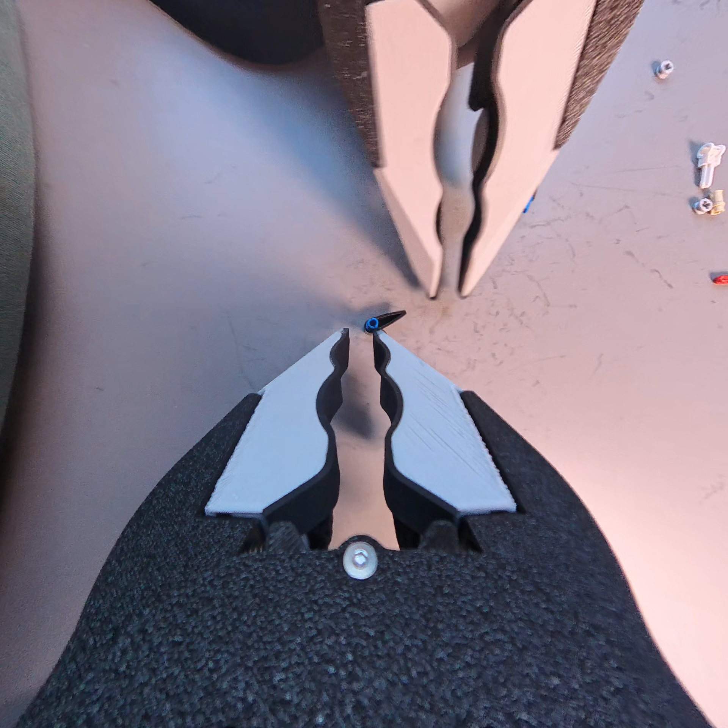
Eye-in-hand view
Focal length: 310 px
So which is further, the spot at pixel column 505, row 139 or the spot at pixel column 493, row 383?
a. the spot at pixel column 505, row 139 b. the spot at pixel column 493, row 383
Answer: b.
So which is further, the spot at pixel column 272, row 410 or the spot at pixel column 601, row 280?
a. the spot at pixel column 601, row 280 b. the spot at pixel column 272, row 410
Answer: a.
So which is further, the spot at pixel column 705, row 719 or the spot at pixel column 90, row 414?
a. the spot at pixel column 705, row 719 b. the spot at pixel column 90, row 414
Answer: b.
